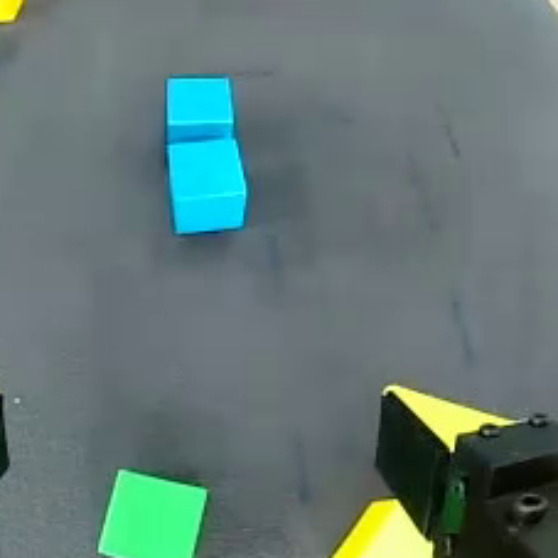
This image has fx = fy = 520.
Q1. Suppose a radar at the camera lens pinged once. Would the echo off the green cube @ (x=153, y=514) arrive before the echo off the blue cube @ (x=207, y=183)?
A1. yes

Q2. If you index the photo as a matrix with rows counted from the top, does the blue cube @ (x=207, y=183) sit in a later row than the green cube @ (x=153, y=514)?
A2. no

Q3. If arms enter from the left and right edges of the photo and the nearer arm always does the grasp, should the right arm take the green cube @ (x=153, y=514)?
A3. no

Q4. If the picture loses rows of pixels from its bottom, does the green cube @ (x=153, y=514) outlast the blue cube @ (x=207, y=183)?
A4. no

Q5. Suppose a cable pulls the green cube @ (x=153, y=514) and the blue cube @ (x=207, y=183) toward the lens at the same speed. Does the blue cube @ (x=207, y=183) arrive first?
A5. no

